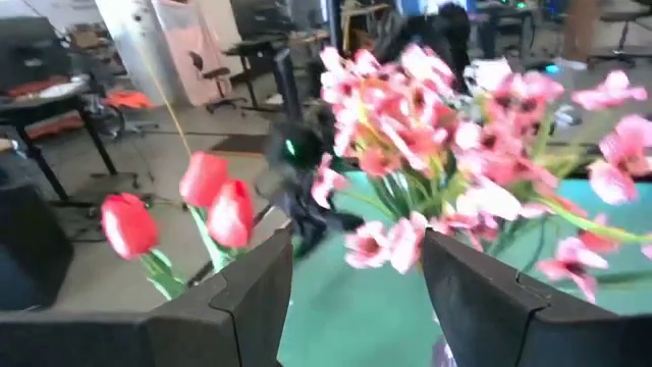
Say the depth of pixel <302, 49>. Use m. Just the number.
=> 4.81
Say the depth of pixel <152, 184>. Use m. Just the number.
=> 3.23
Say the depth of pixel <232, 159>. Use m. Just the number.
=> 3.44
Say the depth of pixel <473, 347>. Use m. Just the number.
=> 0.08
Say the depth of pixel <255, 130>. Use m. Just the number.
=> 4.07
Say the depth of pixel <86, 208>. Use m. Just the number.
=> 2.92
Need depth of pixel <38, 69> from the camera. Use m. Just the number.
=> 2.49
